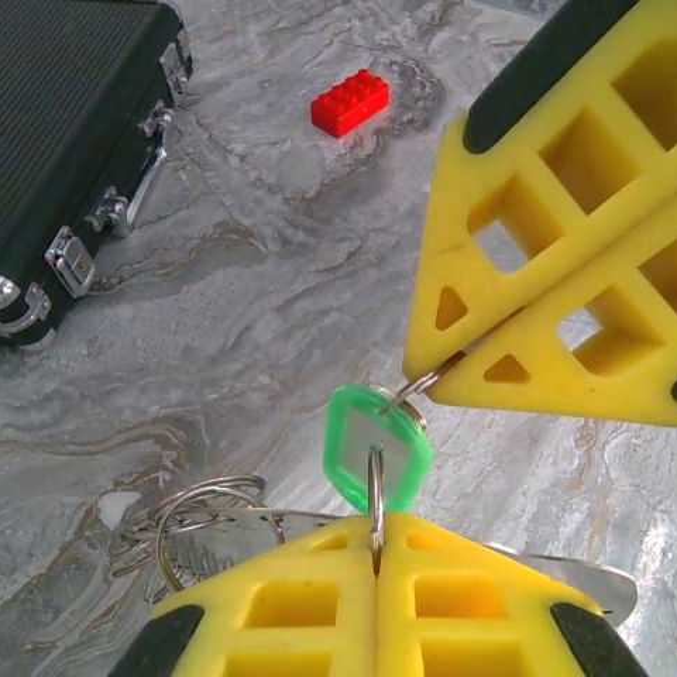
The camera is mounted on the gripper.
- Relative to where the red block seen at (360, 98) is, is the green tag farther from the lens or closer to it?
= closer
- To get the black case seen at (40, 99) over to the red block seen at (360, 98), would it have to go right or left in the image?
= right
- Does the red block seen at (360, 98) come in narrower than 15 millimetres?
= no
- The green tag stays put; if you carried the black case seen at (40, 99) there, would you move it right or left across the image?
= right
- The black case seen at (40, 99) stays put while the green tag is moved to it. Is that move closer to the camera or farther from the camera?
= farther
